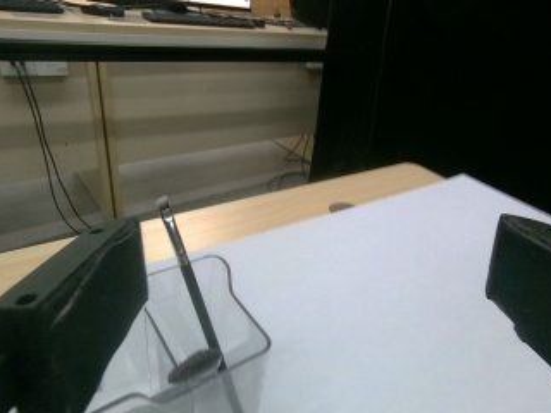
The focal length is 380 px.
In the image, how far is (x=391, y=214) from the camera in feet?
1.583

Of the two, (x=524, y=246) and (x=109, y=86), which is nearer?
(x=524, y=246)

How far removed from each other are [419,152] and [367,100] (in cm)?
29.5

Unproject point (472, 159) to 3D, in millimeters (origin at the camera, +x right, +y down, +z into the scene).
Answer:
(611, -147, 1146)

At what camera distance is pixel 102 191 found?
146.0 centimetres

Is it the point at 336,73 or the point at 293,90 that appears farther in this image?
the point at 293,90

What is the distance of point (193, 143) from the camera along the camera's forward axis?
62.71 inches

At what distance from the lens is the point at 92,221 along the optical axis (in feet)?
4.973

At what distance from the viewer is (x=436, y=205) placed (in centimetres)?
51.6

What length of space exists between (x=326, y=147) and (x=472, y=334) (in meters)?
1.236

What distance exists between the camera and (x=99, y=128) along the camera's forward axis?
51.32 inches

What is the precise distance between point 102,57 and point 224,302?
86.0cm

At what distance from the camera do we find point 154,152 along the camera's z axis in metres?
1.499

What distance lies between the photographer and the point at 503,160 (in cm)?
105.8

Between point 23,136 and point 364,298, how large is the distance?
124.0cm

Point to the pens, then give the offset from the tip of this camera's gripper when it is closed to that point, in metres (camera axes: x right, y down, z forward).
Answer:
(190, 281), offset (-0.055, 0.032, 0.082)

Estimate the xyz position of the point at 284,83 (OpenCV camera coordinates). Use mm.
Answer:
(45, -574, 1742)

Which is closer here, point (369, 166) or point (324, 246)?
point (324, 246)
